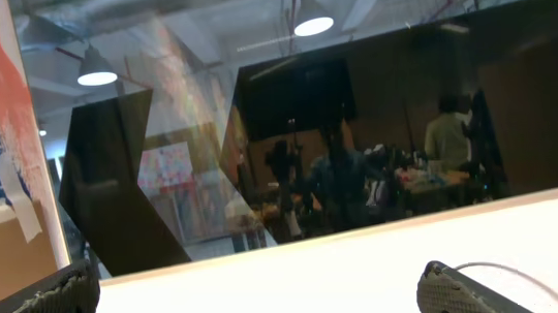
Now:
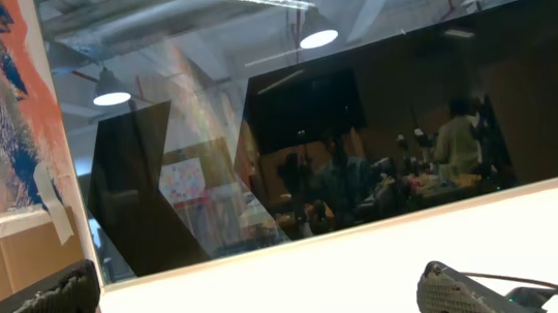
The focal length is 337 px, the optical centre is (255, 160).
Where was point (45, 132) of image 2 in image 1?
[12, 118]
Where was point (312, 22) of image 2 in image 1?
[308, 8]
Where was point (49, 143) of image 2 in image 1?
[15, 130]
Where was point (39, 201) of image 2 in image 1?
[2, 196]
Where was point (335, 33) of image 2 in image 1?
[330, 21]
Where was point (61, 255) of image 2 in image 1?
[27, 255]
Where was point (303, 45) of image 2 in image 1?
[297, 32]
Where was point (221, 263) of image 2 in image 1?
[203, 266]
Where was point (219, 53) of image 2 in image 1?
[208, 38]
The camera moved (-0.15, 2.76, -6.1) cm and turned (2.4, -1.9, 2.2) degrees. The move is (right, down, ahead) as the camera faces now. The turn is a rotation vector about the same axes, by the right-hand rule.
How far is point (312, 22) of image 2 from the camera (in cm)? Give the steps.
Match in image 1: (308, 8)
Lens distortion: small
With the camera's turn undone = (308, 8) rotated by (-2.4, 1.9, -2.2) degrees = (313, 22)
Parallax in x = 313 - 312 = 1 px, too small to triangulate
Depth ≈ 79.9 cm
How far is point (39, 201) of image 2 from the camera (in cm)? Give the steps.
Match in image 1: (2, 196)
Lens distortion: small
With the camera's turn undone = (2, 196) rotated by (-2.4, 1.9, -2.2) degrees = (19, 219)
Parallax in x = 19 - 39 = -20 px
Pixels from centre = 19 - 255 = -236 px
Depth = (focal length * move right - pixels from centre * move ahead) / parallax = (337 * (-0.15) - (-236) * (-6.1)) / (-20) = (-50.55 - 1439.6) / (-20) = -1490.15 / (-20) = 74.5 cm
